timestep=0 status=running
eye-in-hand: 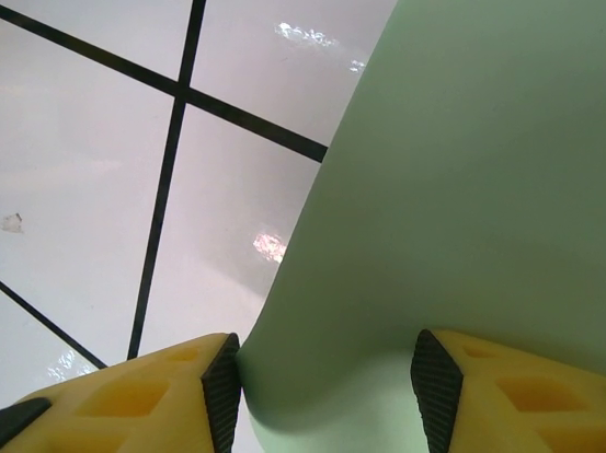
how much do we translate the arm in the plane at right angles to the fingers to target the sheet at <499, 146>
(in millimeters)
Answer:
29 millimeters to the right and 46 millimeters up, roughly.
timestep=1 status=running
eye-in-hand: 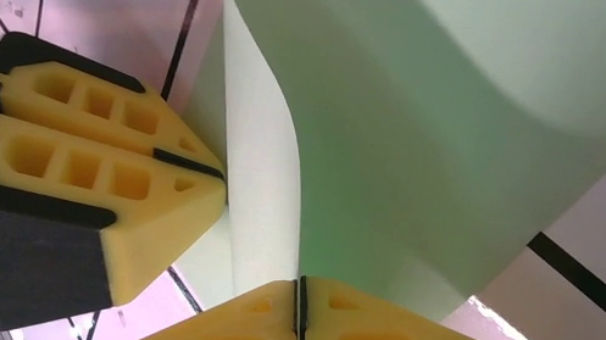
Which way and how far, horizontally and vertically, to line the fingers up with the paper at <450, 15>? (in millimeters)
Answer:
Go 28 millimeters to the right and 51 millimeters up.
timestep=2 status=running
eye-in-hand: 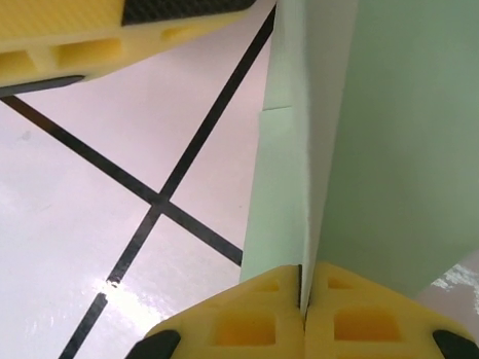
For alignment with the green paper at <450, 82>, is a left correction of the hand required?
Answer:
nope
